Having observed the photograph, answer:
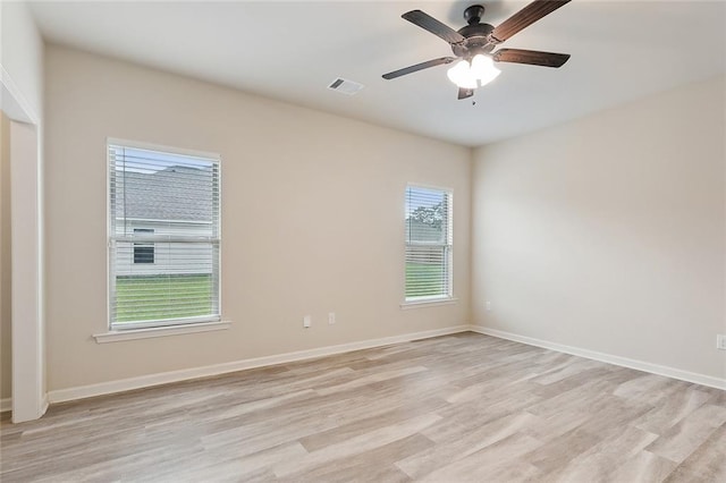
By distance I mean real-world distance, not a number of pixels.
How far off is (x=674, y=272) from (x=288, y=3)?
4185mm

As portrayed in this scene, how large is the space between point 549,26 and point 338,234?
279cm

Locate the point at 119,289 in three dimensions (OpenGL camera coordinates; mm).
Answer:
(-2087, -413, -3191)

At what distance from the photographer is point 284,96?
3875 mm

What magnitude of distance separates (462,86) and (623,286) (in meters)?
2.93

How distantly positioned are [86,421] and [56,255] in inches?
50.8

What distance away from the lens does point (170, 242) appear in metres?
3.39

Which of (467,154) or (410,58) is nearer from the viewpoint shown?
(410,58)

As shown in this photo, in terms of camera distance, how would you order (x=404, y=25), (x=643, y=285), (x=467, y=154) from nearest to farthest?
(x=404, y=25), (x=643, y=285), (x=467, y=154)

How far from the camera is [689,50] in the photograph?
2.94 metres

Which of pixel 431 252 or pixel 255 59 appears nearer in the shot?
pixel 255 59

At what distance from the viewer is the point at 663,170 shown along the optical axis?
3748 mm

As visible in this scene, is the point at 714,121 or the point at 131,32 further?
the point at 714,121

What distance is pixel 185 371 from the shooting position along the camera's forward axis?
3.44 m

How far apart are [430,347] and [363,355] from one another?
36.2 inches

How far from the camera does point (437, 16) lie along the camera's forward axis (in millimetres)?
2535

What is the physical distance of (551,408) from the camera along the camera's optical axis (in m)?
2.90

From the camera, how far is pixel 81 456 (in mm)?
2205

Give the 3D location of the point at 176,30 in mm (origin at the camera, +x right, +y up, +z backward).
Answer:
(-1360, 1542, -2713)

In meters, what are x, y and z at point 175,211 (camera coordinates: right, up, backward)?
(-1.73, 0.28, -3.43)

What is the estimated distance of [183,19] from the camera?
8.50 ft

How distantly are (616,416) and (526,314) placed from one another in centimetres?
224

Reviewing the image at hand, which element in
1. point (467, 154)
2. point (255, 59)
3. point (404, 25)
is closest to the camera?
point (404, 25)
